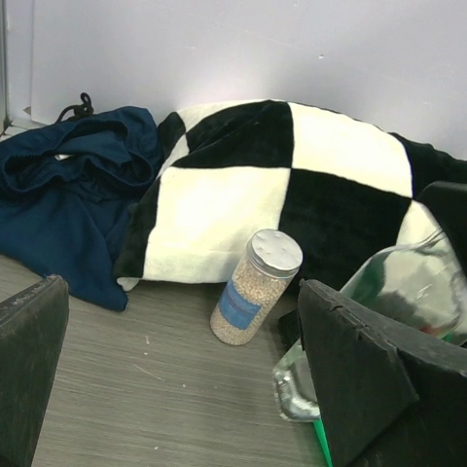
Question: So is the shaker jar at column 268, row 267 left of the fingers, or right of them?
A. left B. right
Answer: B

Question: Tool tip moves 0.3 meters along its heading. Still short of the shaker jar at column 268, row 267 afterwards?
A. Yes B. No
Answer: B

